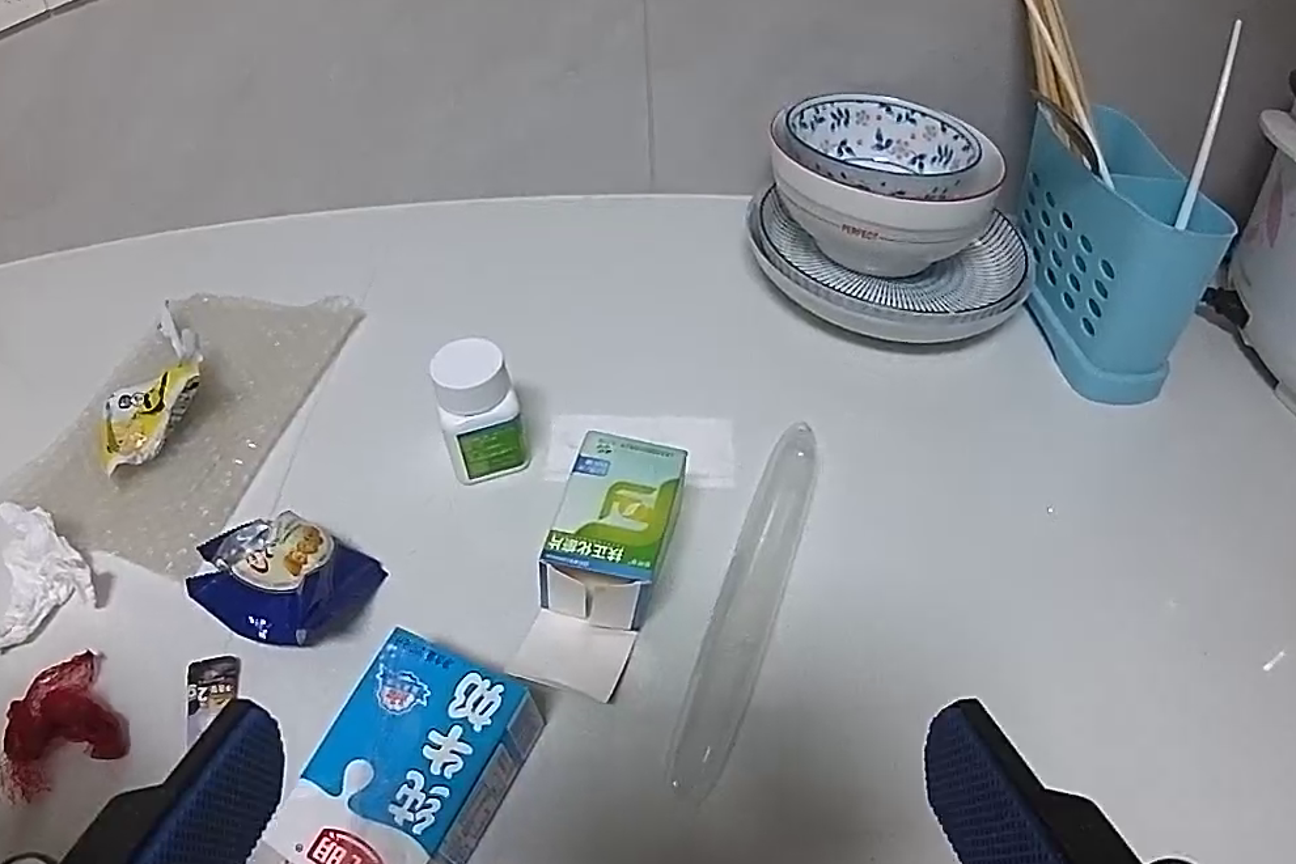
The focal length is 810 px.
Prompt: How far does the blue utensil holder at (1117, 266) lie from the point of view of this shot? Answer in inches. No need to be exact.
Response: 15 in

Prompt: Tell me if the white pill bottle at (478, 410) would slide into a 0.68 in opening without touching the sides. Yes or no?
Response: no

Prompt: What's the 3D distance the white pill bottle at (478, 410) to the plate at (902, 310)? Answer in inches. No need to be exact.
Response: 9 in

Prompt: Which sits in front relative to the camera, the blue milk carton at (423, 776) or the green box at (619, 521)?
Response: the blue milk carton

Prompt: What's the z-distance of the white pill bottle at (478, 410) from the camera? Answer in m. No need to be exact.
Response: 0.38 m

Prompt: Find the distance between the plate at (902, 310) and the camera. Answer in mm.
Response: 422 mm

